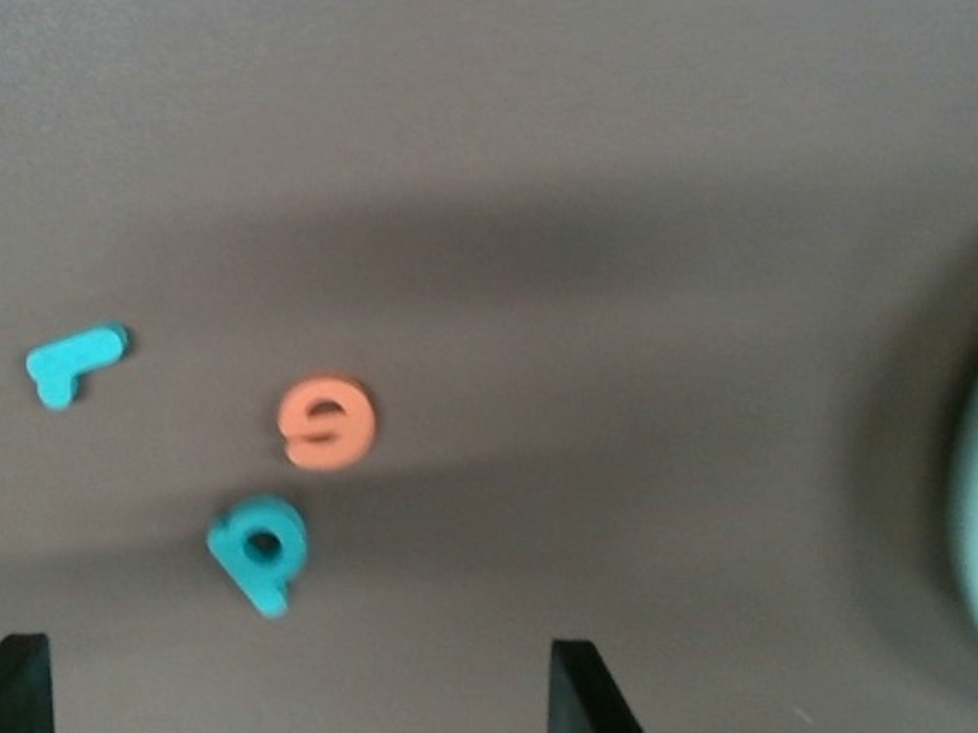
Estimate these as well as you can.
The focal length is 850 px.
- lateral/vertical alignment correction for the orange letter at (327, 419)
[A] 1 mm to the right; 33 mm up
[B] 1 mm to the right; 33 mm down
- [A]
- How far forward is the orange letter at (327, 419), measured from the fingertips along where the gripper points?
[A] 20 mm
[B] 11 mm
[C] 71 mm
[D] 38 mm
- [C]
